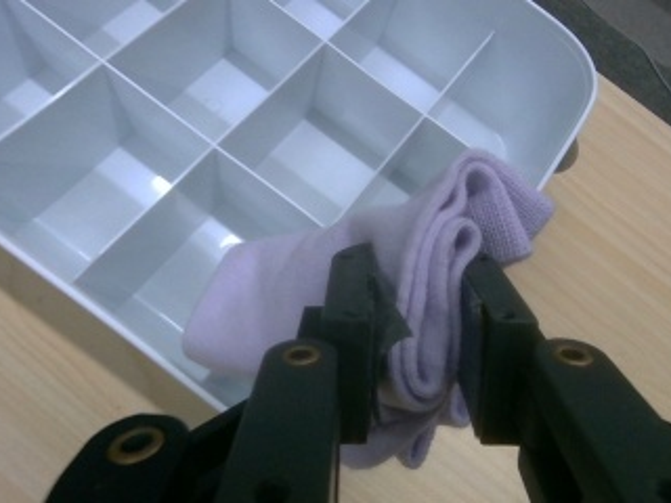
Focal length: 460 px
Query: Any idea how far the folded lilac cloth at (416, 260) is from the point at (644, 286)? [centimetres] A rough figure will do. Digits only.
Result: 26
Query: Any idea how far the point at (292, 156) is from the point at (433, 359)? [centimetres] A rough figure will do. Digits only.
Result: 19
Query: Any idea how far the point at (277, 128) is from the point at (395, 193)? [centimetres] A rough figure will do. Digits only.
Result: 7
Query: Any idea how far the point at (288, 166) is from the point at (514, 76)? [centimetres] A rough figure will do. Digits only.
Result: 14
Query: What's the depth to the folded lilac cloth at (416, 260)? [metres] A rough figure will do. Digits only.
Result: 0.09
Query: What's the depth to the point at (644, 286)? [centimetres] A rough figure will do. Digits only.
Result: 27
